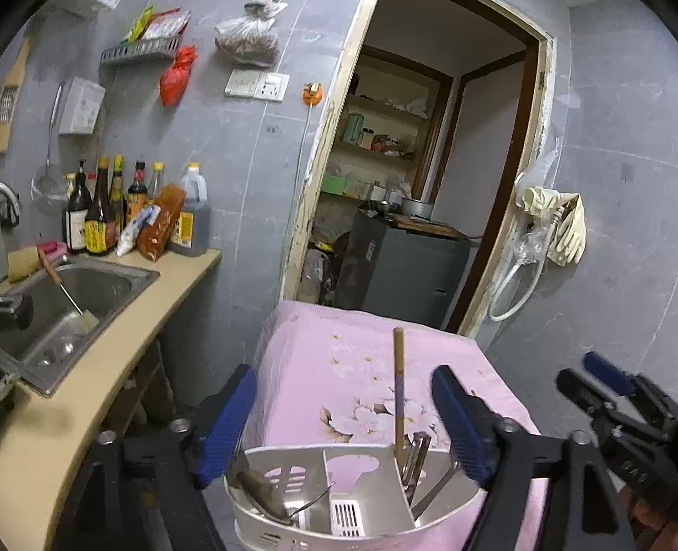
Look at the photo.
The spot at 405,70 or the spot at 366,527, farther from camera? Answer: The spot at 405,70.
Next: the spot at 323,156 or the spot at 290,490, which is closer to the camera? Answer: The spot at 290,490.
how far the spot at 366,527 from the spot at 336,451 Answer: About 10.7cm.
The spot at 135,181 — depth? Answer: About 62.8cm.
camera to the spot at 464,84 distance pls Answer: About 153.8cm.
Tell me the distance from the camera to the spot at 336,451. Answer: About 17.9cm.
